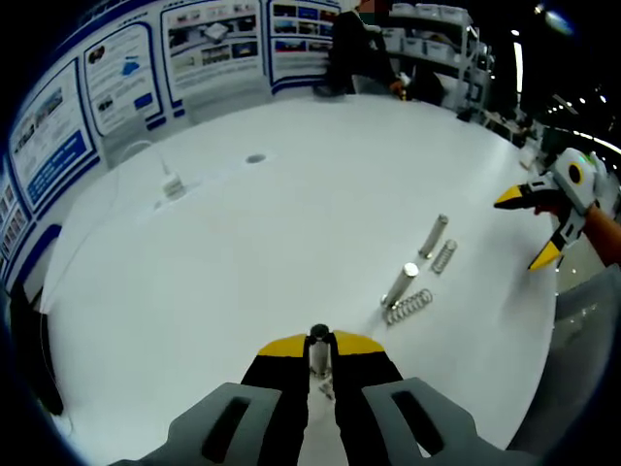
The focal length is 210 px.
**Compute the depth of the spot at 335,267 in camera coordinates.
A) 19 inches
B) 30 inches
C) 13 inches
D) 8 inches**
D)

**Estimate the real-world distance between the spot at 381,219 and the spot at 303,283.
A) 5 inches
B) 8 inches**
A)

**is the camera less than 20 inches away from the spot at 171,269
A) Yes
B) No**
A)

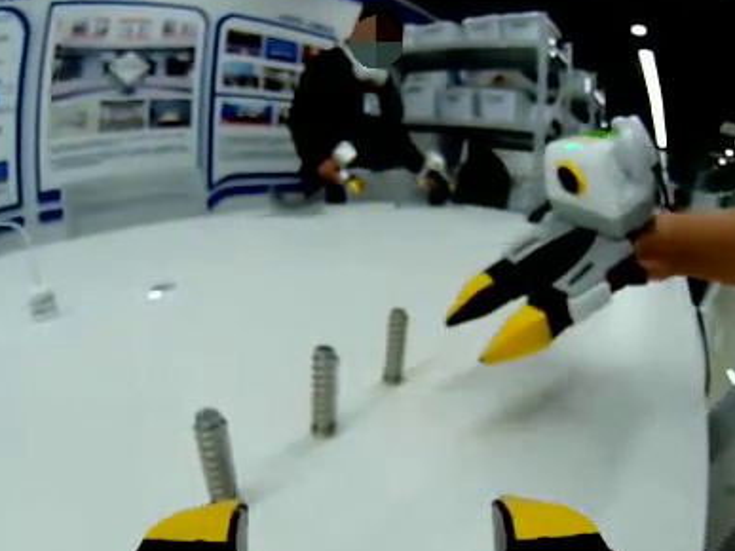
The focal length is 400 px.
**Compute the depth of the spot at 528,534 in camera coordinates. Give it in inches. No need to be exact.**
3 inches.

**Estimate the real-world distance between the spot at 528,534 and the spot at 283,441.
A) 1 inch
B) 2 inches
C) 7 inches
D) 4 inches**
C)

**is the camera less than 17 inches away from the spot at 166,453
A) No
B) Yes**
B)

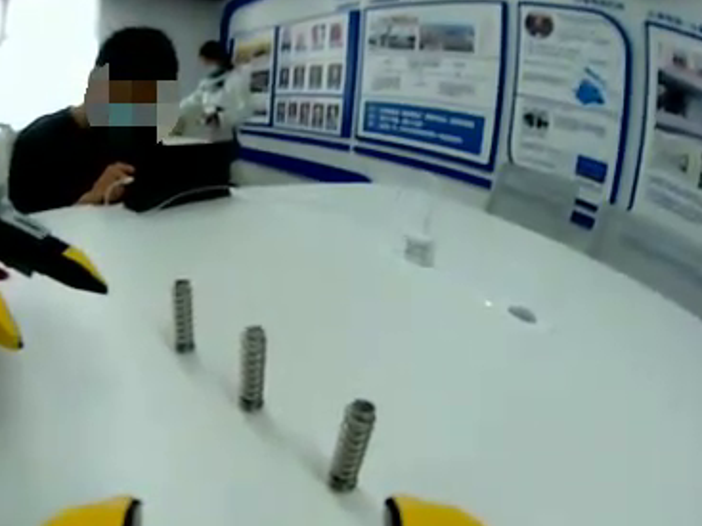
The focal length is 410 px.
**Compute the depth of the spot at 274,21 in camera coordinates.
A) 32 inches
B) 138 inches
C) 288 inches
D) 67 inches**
B)

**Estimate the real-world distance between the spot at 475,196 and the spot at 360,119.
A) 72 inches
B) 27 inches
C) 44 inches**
C)

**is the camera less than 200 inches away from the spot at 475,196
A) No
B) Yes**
B)

